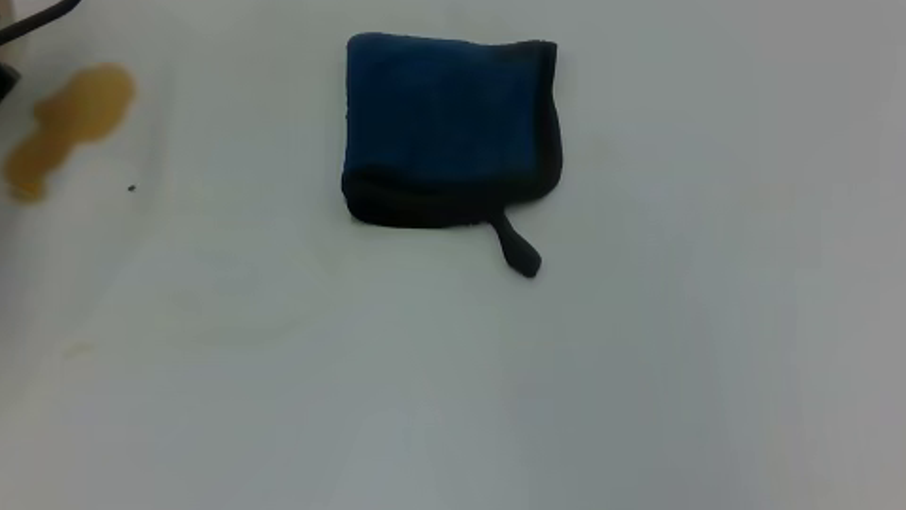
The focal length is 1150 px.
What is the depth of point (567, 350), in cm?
53.2
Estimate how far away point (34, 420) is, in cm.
52.8
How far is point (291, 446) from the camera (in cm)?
51.3
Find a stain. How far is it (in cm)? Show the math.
Pixel: (87, 108)
Edge pixels: (7, 182), (124, 69)
Apparent span = √((124 - 7)² + (182 - 69)²) = 163 px
True span ≈ 9.1 cm
Distance from the camera = focal length · true span / apparent span = 1150 · 9.1 / 163 = 64.2 cm
